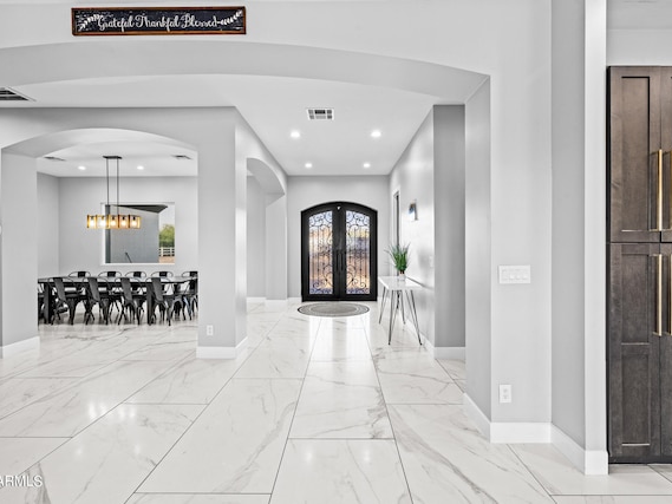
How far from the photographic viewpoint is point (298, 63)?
311cm

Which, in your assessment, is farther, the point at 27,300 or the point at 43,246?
the point at 43,246

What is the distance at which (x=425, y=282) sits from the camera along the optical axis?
223 inches

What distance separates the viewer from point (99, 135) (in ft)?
17.5

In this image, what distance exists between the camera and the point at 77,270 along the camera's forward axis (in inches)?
398

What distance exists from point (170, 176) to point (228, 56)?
7.73 metres

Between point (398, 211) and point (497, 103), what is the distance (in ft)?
18.7

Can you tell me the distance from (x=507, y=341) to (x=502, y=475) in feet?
2.76

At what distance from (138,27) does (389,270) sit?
799 centimetres

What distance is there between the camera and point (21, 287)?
5444mm

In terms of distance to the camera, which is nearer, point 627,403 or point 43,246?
point 627,403

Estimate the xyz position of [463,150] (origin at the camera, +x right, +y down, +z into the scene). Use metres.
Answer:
(1.60, -1.27, 5.11)

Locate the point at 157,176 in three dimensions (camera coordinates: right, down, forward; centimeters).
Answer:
(-439, -186, 1002)

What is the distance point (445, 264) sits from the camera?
506 centimetres

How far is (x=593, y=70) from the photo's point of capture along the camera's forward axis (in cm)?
246

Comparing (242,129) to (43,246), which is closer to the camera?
(242,129)

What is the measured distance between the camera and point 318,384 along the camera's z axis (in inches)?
160

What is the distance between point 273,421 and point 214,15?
3.02m

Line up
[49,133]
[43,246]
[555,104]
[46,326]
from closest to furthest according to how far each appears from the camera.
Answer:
[555,104]
[49,133]
[46,326]
[43,246]

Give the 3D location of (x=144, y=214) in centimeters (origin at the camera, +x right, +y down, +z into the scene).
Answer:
(-476, -94, 1013)

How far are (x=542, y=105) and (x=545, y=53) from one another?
0.36m

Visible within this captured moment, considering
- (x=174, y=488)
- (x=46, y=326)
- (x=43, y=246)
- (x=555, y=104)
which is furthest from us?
(x=43, y=246)

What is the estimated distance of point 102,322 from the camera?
24.7 feet
